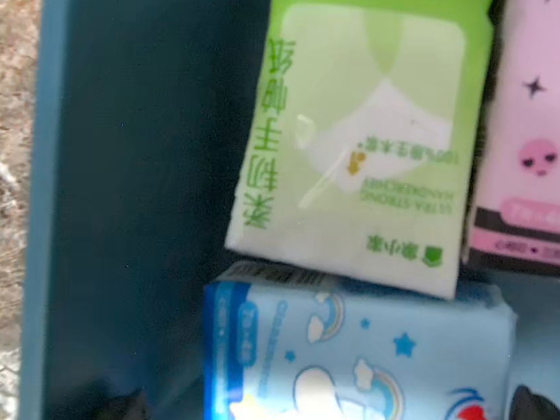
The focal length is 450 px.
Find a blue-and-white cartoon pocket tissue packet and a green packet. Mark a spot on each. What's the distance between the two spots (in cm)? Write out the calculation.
Blue-and-white cartoon pocket tissue packet: at (352, 374), depth ≈ 9.2 cm
Green packet: at (379, 37), depth ≈ 9.2 cm
Offset in the image plane ≈ 6.4 cm
Depth offset = 9.2 - 9.2 = 0.0 cm
Straight-line distance = √(offset in the image plane² + depth offset²) = √(6.4² + 0.0²) = 6.4 cm
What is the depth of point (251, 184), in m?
0.10
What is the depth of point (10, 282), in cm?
15.1
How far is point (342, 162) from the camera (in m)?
0.09
